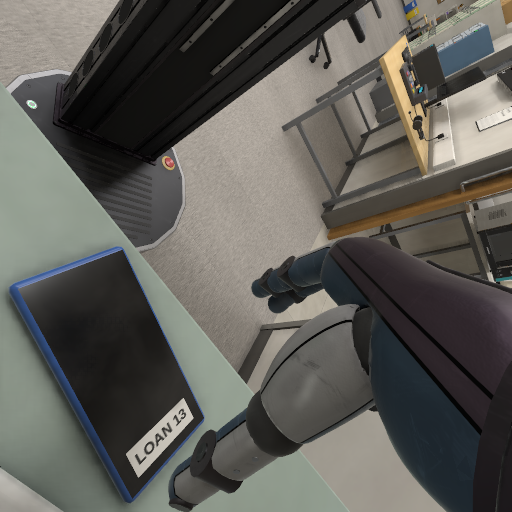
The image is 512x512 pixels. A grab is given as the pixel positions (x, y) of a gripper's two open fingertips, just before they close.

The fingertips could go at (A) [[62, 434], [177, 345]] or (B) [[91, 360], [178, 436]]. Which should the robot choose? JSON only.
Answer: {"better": "A", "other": "too_narrow"}

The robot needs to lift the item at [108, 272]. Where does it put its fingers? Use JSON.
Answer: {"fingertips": [[50, 414], [170, 329]]}

